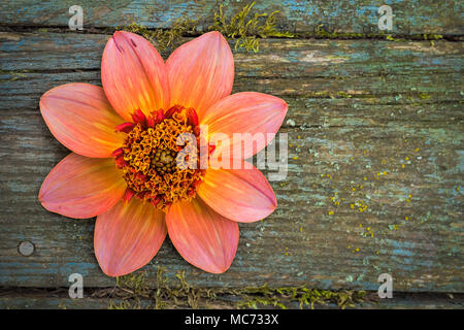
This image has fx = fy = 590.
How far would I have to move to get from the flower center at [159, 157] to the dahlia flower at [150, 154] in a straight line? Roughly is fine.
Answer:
~4 millimetres.
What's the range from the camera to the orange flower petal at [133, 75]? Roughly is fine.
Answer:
~234 millimetres.
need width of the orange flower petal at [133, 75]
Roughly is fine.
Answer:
~26 millimetres.
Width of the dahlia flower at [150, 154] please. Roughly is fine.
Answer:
~89 millimetres.
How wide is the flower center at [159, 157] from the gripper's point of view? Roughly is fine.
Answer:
~38 millimetres.
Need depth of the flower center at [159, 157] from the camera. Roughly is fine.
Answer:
~231 millimetres.
